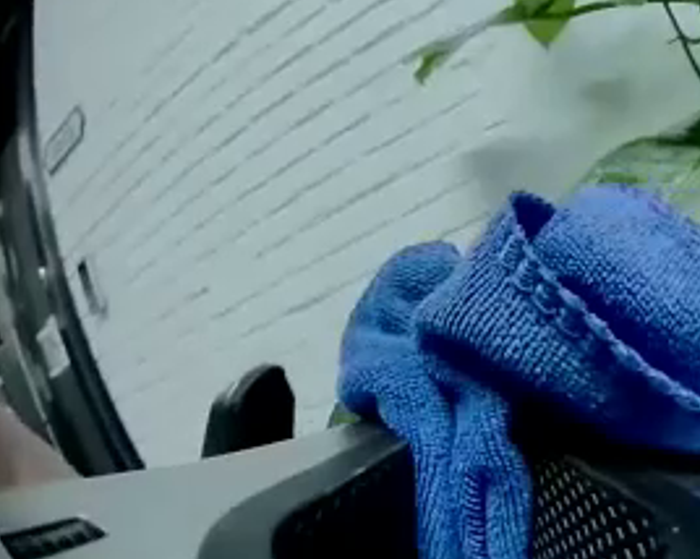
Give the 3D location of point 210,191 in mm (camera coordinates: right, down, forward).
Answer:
(-327, -192, 927)

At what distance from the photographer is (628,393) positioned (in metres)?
0.062

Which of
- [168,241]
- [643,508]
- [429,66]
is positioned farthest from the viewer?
[168,241]

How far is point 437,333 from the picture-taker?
0.287 ft

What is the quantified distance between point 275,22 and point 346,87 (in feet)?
0.825

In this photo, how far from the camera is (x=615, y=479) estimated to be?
62 mm

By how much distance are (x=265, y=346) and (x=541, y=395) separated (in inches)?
34.98

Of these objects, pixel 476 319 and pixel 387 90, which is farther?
pixel 387 90

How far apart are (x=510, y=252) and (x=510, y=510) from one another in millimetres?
60

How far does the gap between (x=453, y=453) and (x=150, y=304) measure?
1.153 m

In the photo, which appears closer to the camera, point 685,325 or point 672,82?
point 685,325

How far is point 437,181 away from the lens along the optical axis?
678 mm

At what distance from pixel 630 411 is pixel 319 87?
32.00 inches

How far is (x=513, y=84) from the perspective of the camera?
583 mm

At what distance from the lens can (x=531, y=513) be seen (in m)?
0.083

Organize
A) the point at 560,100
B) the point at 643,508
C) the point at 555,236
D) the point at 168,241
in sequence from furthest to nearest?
the point at 168,241, the point at 560,100, the point at 555,236, the point at 643,508

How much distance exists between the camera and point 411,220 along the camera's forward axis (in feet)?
2.342

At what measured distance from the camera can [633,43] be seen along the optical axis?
468mm

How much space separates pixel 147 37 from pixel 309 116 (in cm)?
62.0

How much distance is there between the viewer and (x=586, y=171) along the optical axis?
552 mm

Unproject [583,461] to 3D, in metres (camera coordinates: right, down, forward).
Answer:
(0.047, 0.041, 0.072)

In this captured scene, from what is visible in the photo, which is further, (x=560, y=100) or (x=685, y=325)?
(x=560, y=100)

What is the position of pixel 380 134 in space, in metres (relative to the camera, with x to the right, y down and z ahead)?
(0.047, -0.268, 0.713)
